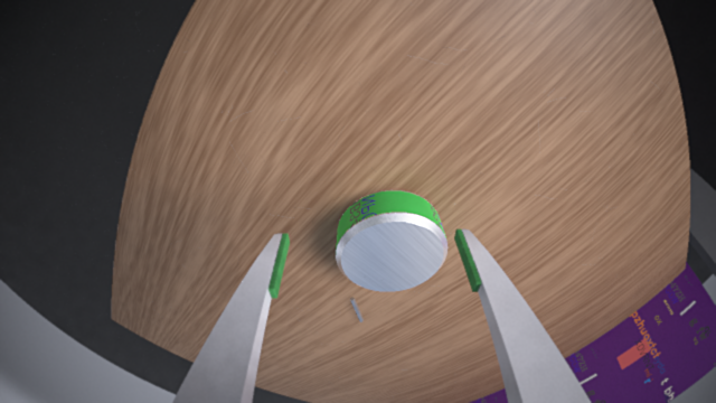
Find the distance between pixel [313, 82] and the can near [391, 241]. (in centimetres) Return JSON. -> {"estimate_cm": 11.7}
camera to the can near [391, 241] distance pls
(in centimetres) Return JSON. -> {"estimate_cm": 20.4}
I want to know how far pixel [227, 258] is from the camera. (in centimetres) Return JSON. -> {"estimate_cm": 26.7}
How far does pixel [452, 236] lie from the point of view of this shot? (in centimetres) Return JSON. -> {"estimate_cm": 25.0}
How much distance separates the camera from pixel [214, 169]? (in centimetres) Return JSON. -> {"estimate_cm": 20.9}
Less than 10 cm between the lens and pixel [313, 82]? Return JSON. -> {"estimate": false}
